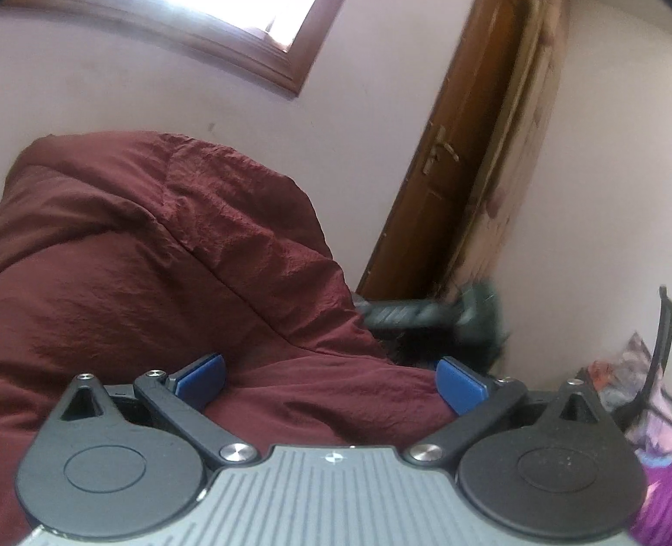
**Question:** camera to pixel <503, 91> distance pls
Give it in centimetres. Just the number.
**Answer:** 113.7

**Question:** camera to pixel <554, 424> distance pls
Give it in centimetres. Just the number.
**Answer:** 6.0

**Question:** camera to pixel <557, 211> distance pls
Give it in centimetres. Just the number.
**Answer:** 119.5

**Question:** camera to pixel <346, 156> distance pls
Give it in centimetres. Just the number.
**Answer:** 72.1

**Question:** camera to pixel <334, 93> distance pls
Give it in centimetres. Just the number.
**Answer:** 61.4

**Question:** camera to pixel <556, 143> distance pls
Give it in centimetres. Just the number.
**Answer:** 119.1

